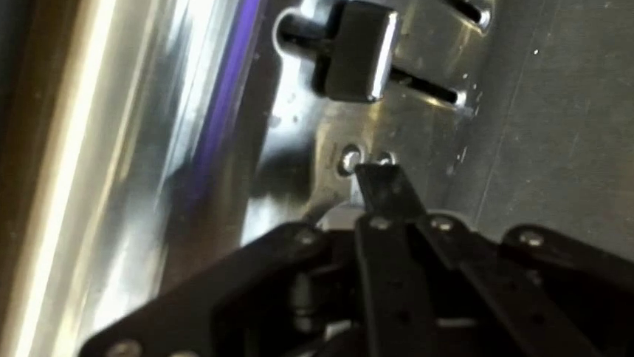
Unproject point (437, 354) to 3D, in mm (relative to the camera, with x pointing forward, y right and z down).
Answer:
(81, 17, 25)

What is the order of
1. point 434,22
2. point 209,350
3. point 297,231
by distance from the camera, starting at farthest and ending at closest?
1. point 434,22
2. point 297,231
3. point 209,350

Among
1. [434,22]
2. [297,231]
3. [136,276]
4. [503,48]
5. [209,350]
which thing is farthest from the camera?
[503,48]

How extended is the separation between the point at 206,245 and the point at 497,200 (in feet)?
0.524

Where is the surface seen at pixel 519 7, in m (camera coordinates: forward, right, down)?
(0.265, 0.098, -0.083)

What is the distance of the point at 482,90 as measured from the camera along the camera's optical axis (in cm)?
24.5

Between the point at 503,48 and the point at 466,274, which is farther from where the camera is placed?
the point at 503,48

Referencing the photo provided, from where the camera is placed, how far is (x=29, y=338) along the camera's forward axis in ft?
0.452

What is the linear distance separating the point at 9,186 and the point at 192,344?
0.078m

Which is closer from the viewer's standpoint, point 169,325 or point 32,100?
point 169,325

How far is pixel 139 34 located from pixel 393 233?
3.11 inches

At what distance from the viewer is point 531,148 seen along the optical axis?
25.7 centimetres

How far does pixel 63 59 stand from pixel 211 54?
0.121 ft

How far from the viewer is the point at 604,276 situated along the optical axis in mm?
113

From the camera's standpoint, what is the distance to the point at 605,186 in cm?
23.9

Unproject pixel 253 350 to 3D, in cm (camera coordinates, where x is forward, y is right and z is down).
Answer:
(10.7, -1.2, 3.3)

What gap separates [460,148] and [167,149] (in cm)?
14.4

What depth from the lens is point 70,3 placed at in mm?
128

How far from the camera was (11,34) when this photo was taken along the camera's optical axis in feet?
0.439

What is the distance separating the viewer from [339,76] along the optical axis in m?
0.161

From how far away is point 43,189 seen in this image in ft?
0.436

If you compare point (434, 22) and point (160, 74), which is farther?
point (434, 22)

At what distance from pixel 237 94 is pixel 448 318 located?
0.081 metres
